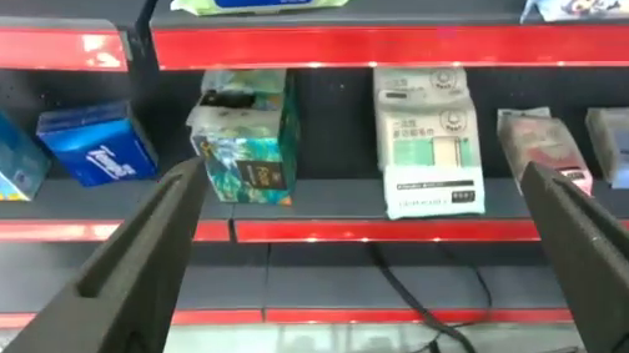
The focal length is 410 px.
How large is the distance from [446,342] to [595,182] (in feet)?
1.828

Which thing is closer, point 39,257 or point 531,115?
point 531,115

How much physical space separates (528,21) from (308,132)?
47.4cm

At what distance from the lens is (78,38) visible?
15.89 inches

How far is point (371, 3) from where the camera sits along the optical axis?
0.412 metres

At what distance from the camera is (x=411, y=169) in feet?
2.231

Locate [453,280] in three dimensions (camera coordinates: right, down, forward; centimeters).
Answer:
(35.2, 26.1, 100.2)

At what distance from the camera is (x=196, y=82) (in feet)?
2.627

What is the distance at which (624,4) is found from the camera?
0.364 metres

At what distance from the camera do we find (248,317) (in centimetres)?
94.6

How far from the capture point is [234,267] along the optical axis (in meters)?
0.987

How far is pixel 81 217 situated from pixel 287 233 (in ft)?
1.141

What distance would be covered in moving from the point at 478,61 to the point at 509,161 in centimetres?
40.7

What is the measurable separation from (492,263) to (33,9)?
101.7 centimetres

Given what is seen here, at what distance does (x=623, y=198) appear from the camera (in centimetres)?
70.9

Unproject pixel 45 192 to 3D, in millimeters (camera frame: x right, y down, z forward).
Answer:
(-468, 29, 741)

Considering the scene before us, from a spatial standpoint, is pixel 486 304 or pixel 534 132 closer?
pixel 534 132

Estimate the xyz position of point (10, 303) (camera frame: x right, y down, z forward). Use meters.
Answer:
(-0.700, 0.295, 0.974)

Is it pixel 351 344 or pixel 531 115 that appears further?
pixel 351 344

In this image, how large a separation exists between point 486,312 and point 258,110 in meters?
0.757

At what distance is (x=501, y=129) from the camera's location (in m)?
0.779
